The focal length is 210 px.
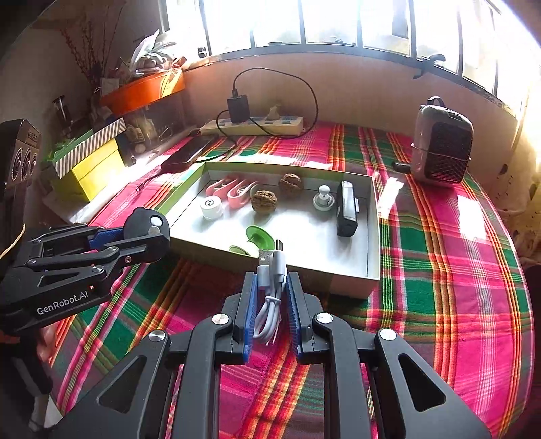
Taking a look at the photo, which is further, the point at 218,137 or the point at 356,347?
the point at 218,137

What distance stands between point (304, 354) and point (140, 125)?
0.640 metres

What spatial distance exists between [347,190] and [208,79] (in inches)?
21.61

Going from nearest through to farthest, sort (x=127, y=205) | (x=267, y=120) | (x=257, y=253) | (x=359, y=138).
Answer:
(x=257, y=253), (x=127, y=205), (x=359, y=138), (x=267, y=120)

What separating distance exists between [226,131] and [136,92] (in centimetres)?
27.5

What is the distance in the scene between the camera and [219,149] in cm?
41.4

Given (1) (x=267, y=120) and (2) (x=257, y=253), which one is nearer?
(2) (x=257, y=253)

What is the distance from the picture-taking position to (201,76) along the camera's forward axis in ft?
1.594

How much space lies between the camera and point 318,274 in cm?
15.4

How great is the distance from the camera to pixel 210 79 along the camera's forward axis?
48.9 cm

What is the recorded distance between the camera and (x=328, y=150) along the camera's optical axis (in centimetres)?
36.2

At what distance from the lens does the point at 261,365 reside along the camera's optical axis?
13.5cm

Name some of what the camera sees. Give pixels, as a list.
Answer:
- white cable (271, 297)

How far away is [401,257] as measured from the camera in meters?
0.187

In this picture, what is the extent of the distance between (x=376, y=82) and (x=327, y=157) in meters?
0.273

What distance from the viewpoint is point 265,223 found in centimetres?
24.0

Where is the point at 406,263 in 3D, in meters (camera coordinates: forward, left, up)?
(0.181, -0.145, -0.039)

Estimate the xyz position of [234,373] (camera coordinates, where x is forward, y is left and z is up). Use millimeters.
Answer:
(131, 27, -114)
